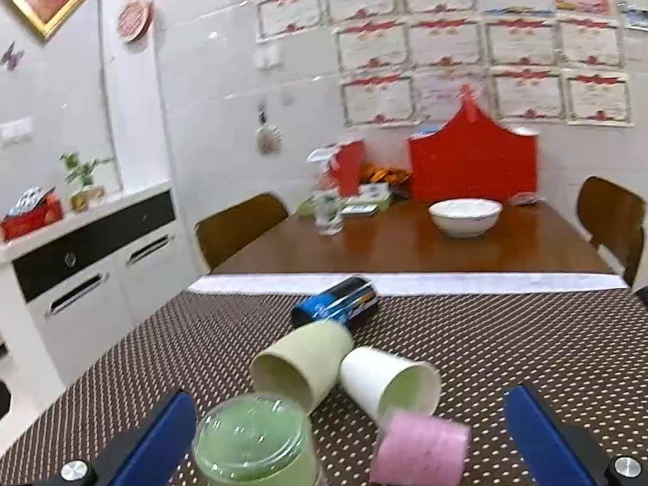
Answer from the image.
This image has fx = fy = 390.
object length the white paper cup located at <385, 383>: 10.3 centimeters.
camera-to-white paper cup located at <385, 383> distance: 32.5 centimeters.
